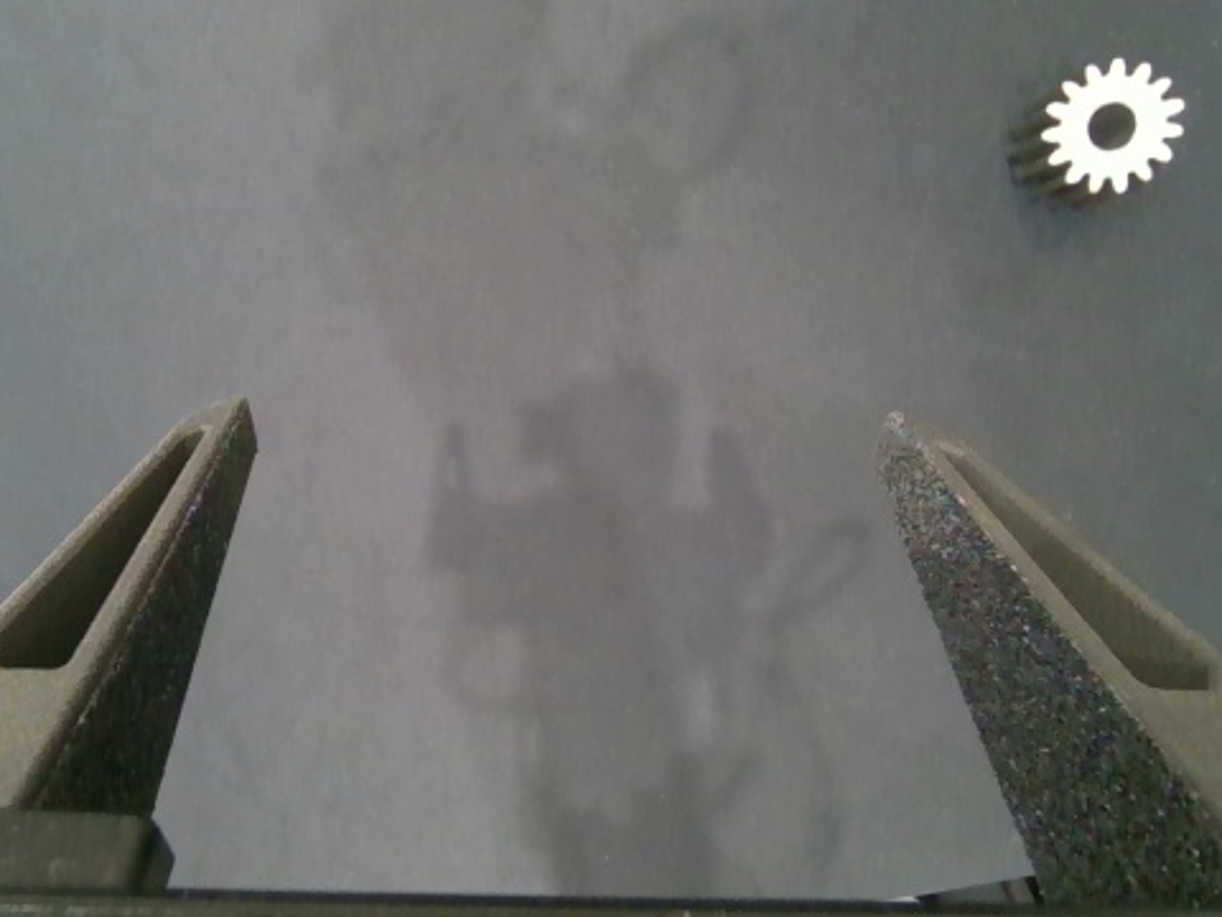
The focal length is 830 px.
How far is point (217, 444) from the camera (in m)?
0.11
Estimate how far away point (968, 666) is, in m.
0.10
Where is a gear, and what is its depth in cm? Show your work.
Location: (1093, 141)
Opposite edges: (1062, 96), (1144, 182)
Apparent span = √((1144 − 1062)² + (182 − 96)²) = 119 px
Actual span ≈ 4.0 cm
Distance from the camera = focal length × actual span / apparent span = 830 × 4.0 / 119 = 27.9 cm
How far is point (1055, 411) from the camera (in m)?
0.31
